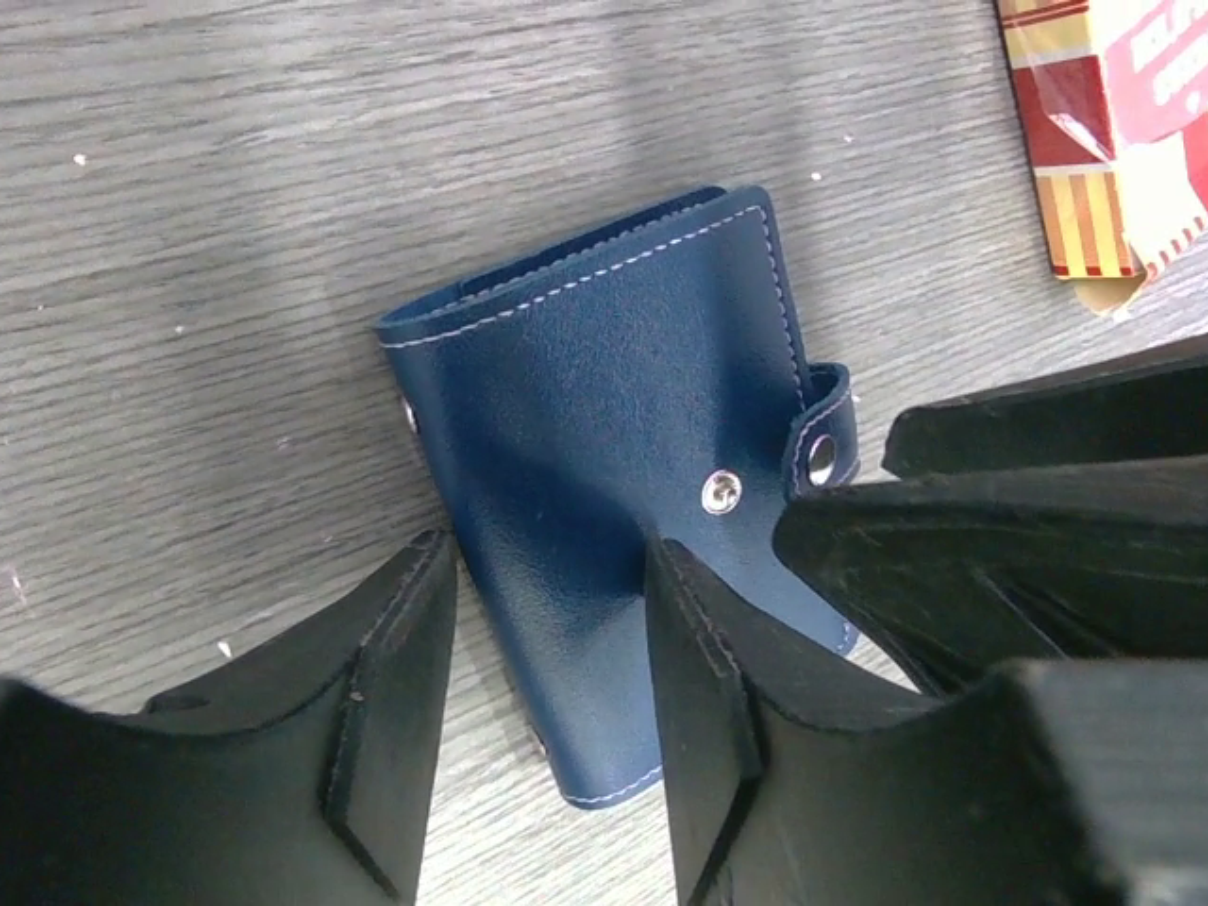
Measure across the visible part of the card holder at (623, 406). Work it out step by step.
True size ≈ 8.0 cm
Edges: (471, 569), (853, 417)
Size in the image = √((853 − 471)² + (569 − 417)²) = 411 px
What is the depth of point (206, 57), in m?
0.116
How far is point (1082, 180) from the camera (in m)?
0.197
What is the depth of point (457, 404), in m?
0.132
